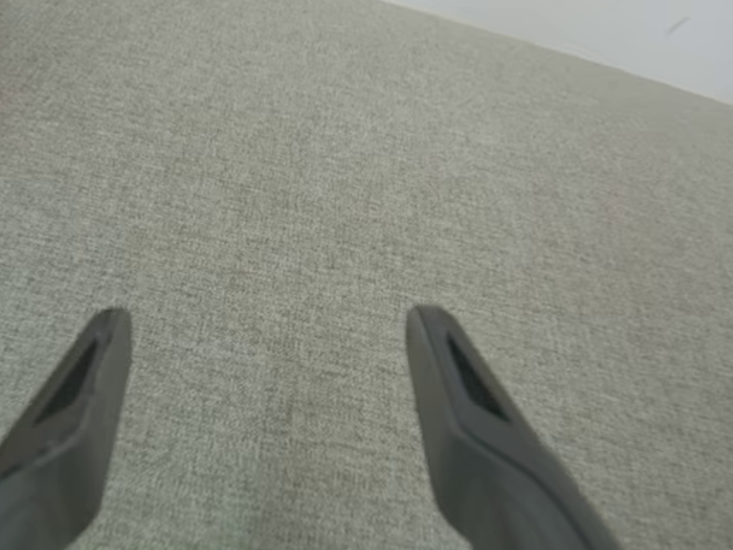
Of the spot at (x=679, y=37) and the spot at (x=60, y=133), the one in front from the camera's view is the spot at (x=60, y=133).
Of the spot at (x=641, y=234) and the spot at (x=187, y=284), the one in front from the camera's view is the spot at (x=187, y=284).
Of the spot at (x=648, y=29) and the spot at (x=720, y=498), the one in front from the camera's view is the spot at (x=720, y=498).
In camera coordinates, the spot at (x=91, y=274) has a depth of 17 centimetres.
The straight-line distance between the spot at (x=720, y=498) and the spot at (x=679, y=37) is 52 centimetres.
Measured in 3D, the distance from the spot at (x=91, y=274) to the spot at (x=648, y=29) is 57 centimetres.
